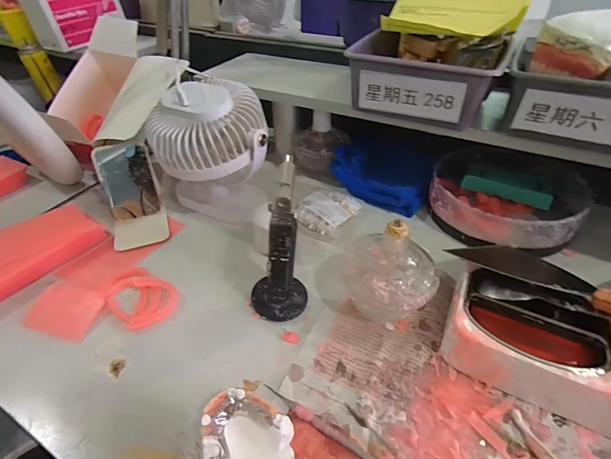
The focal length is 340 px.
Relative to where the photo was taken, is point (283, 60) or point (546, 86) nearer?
point (546, 86)

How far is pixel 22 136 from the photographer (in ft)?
1.457

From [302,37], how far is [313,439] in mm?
742

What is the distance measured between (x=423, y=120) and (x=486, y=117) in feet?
0.362

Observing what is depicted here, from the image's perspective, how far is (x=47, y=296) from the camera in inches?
14.43

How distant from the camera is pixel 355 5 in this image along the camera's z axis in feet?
1.778

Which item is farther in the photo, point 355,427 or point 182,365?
point 182,365

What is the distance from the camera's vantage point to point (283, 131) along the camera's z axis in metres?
0.585

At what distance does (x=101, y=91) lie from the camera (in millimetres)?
567

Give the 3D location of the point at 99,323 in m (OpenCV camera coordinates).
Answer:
(-0.219, 0.100, 0.348)

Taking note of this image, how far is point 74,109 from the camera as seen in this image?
528mm

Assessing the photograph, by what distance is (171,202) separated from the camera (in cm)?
50.9

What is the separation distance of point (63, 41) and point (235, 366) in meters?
0.775

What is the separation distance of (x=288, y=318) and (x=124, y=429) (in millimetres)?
169

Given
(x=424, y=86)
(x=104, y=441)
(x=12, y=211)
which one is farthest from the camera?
(x=12, y=211)

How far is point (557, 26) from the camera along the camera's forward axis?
1.084 feet

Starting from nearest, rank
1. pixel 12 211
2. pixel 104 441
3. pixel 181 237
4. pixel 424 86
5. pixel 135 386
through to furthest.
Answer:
pixel 104 441
pixel 135 386
pixel 424 86
pixel 181 237
pixel 12 211

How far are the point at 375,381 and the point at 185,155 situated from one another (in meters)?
0.309

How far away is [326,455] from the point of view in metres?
0.261

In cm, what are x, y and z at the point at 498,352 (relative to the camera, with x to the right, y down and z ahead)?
(15.5, 9.9, 27.7)

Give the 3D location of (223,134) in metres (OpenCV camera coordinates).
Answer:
(-0.096, -0.109, 0.385)

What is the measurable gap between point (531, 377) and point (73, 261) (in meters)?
0.491

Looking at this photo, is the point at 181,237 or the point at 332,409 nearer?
the point at 332,409
